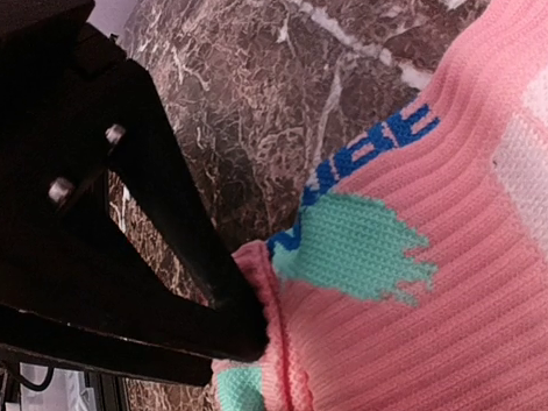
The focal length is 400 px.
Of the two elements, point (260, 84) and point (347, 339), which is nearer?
point (347, 339)

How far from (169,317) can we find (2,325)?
3.7cm

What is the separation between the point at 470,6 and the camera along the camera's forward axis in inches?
3.30

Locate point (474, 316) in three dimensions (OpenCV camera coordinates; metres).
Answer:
(0.036, 0.019, 0.064)

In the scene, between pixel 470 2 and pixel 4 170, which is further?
pixel 470 2

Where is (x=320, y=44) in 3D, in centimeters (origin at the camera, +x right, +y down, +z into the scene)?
(1.6, -5.4, 12.6)

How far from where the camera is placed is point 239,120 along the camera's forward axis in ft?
0.50

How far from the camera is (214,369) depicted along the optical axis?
0.10 meters

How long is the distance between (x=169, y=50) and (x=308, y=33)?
0.472 ft

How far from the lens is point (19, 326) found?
71mm

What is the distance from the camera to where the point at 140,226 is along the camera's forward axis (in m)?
0.21

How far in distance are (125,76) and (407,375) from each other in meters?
0.09

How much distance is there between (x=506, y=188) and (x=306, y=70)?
0.270ft

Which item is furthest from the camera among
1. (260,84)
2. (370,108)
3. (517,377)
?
(260,84)

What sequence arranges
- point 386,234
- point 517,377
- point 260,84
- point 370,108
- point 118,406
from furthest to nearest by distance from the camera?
point 118,406 → point 260,84 → point 370,108 → point 386,234 → point 517,377

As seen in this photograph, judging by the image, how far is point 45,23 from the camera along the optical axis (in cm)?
6.2

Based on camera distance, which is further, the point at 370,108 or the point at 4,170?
the point at 370,108

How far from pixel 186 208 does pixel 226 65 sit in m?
0.10

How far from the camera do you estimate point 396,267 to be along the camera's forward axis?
0.251 ft

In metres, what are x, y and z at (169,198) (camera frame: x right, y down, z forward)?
(-0.026, -0.002, 0.098)

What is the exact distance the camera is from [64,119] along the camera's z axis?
0.248ft

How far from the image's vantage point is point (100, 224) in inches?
4.10

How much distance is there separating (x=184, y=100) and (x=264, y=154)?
87 mm
